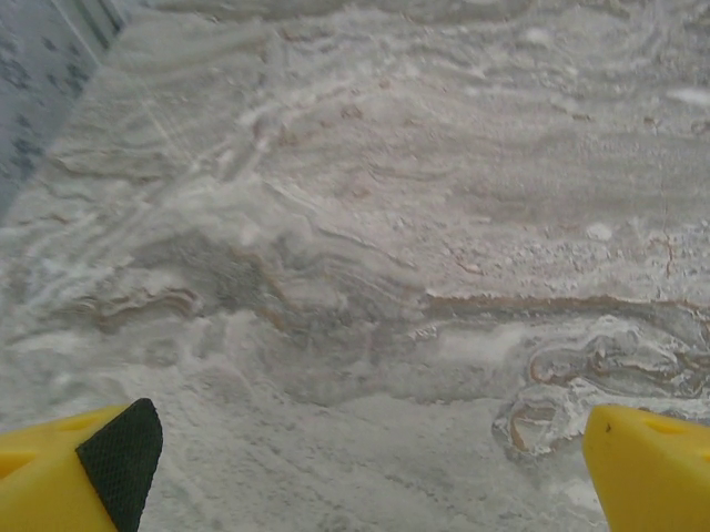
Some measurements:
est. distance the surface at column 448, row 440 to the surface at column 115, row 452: 0.119 m
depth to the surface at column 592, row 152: 0.231 m
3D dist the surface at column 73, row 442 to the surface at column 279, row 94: 0.286 m
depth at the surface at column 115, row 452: 0.080 m
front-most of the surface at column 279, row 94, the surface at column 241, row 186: the surface at column 241, row 186
